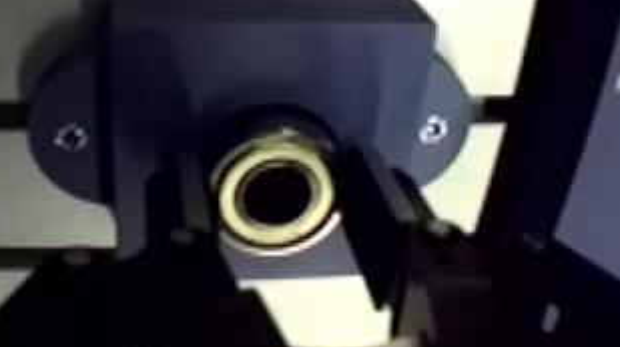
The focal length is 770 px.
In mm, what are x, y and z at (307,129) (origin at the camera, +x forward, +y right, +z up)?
(175, -1, 10)

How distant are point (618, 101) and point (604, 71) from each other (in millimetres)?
44

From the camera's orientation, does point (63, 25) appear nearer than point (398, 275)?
No

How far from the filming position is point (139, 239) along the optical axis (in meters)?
0.186

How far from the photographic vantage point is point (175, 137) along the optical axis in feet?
0.571

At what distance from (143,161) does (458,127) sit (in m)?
0.087

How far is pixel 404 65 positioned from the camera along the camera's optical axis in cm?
17.7

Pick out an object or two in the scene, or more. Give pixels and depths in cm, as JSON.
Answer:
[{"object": "bearing", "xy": [275, 191], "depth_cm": 18.1}, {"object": "housing", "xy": [269, 61], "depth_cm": 16.9}]

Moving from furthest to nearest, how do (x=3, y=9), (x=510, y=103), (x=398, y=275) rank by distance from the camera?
(x=510, y=103), (x=3, y=9), (x=398, y=275)

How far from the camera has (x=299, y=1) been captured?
0.176 m

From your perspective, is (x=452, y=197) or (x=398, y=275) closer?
(x=398, y=275)

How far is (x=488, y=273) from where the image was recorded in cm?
13.3

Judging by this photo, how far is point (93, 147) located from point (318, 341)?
112mm

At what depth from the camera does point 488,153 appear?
0.230 meters

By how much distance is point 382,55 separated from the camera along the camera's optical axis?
174mm

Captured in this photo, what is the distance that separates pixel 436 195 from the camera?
0.768 ft

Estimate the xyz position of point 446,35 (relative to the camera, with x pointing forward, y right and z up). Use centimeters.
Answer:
(20.4, 3.8, 3.6)
